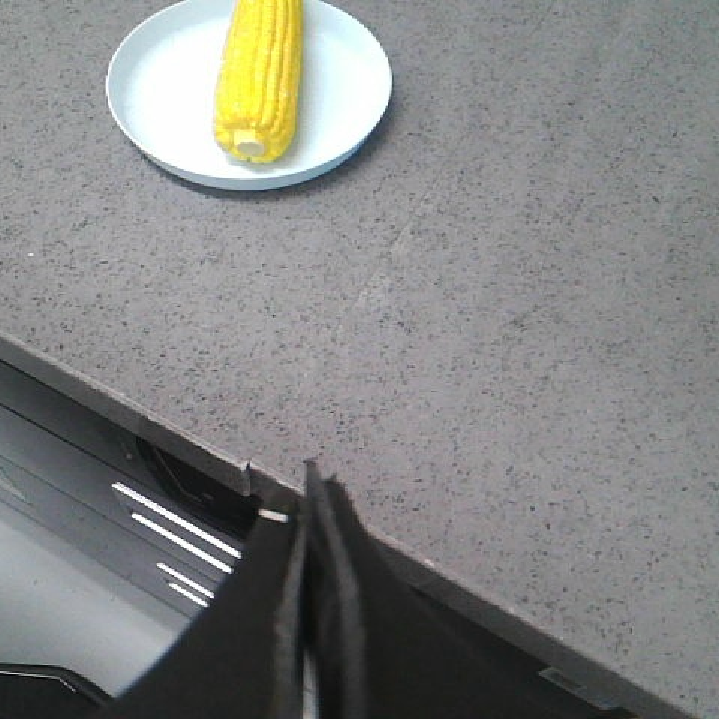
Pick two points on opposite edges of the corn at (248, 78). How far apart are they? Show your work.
Real span ≈ 5.0 cm
Edges: (218, 75), (300, 84)
Apparent span = √((300 − 218)² + (84 − 75)²) = 82 px
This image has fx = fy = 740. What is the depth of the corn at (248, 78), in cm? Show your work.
Depth = focal length × real span / apparent span = 740 × 5.0 / 82 = 45.1 cm
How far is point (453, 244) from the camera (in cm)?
43.3
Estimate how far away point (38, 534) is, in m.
1.167
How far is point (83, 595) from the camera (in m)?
1.119
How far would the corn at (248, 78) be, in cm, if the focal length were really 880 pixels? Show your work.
Depth = focal length × real span / apparent span = 880 × 5.0 / 82 = 53.7 cm
